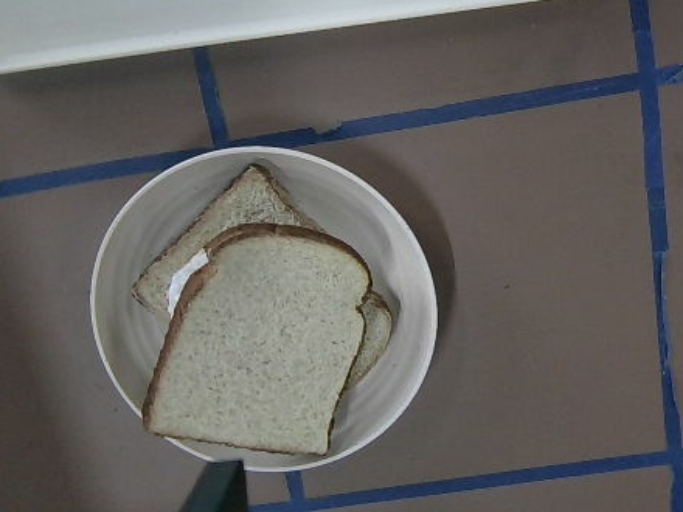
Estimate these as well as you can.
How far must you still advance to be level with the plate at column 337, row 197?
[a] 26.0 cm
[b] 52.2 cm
[a]

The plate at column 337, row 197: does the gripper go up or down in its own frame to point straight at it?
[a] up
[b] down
[a]

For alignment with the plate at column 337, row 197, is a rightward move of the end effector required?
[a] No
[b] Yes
[a]

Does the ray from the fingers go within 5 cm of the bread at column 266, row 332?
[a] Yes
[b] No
[b]

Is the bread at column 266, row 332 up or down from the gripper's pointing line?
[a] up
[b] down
[b]

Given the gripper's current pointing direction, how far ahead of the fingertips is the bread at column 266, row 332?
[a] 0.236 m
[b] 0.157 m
[a]

